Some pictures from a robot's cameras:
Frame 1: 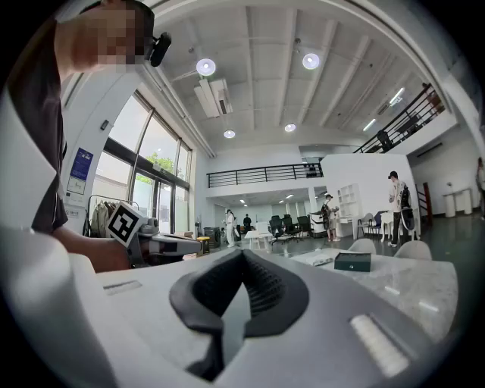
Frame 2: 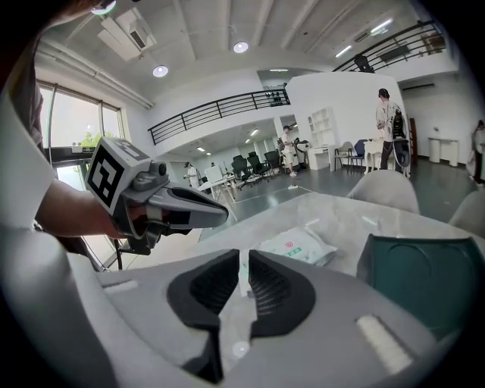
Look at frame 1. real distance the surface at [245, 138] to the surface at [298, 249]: 619 centimeters
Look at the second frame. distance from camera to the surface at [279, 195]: 257 centimeters
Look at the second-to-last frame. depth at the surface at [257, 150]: 620 centimeters
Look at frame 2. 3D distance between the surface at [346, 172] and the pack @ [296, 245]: 353 centimeters
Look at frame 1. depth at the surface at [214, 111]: 391 centimeters
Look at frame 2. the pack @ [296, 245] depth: 22 centimeters
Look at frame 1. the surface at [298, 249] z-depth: 330 centimeters
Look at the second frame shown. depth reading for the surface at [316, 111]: 291 centimeters
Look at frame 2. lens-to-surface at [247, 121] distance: 418 centimeters
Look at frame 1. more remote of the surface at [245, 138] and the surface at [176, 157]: the surface at [245, 138]
